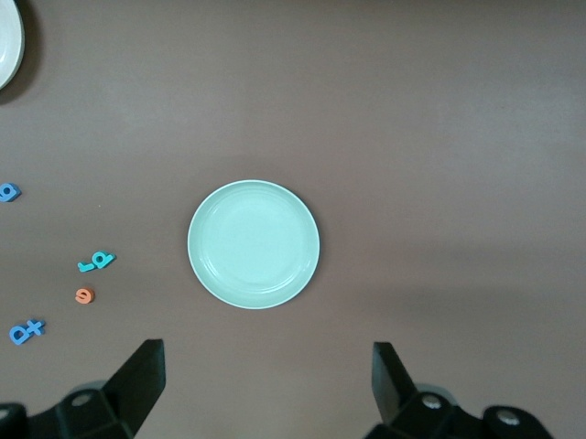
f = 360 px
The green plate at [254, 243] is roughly 0.199 meters across.
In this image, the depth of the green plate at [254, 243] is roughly 0.549 meters.
